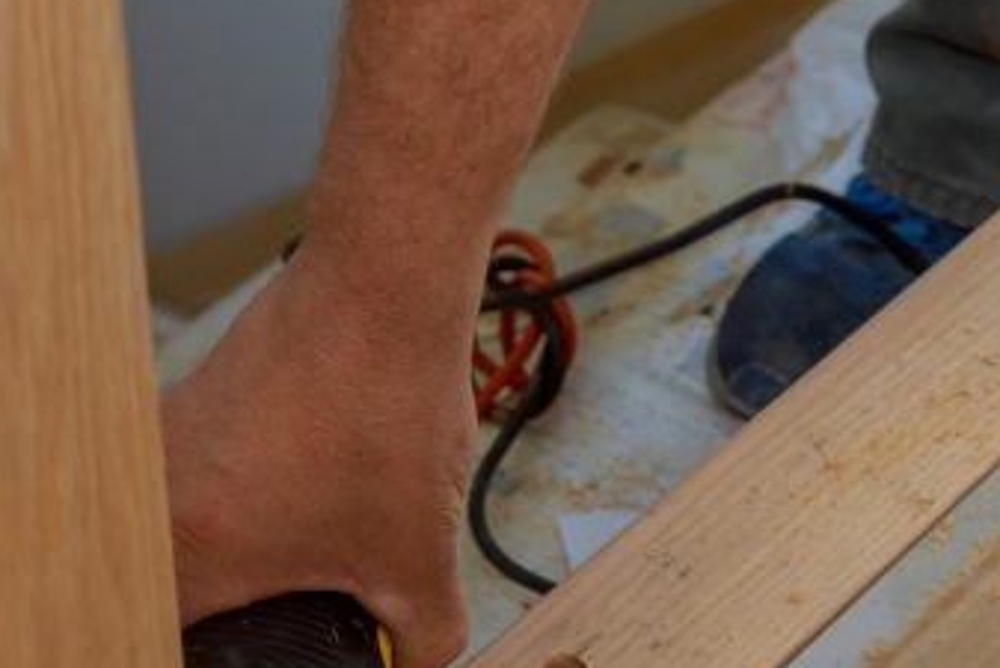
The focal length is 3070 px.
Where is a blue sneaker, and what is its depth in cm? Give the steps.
Position in the image: (814, 295)
Edges: (710, 387), (915, 206)
Size in the image = √((915 − 710)² + (387 − 206)²) = 273 px
Physical size ≈ 15.9 cm
Distance = focal length × physical size ÷ size in the image = 3070 × 15.9 ÷ 273 = 178.8 cm
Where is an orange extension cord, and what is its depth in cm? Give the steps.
Position in the image: (514, 322)
Edges: (482, 420), (535, 236)
Size in the image = √((535 − 482)² + (420 − 236)²) = 191 px
Physical size ≈ 11.3 cm
Distance = focal length × physical size ÷ size in the image = 3070 × 11.3 ÷ 191 = 181.6 cm
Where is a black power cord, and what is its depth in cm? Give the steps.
Position in the image: (556, 348)
Edges: (467, 491), (805, 182)
Size in the image = √((805 − 467)² + (491 − 182)²) = 458 px
Physical size ≈ 26.8 cm
Distance = focal length × physical size ÷ size in the image = 3070 × 26.8 ÷ 458 = 179.6 cm
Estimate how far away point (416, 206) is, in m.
1.230
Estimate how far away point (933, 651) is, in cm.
137.0
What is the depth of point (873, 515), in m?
1.416
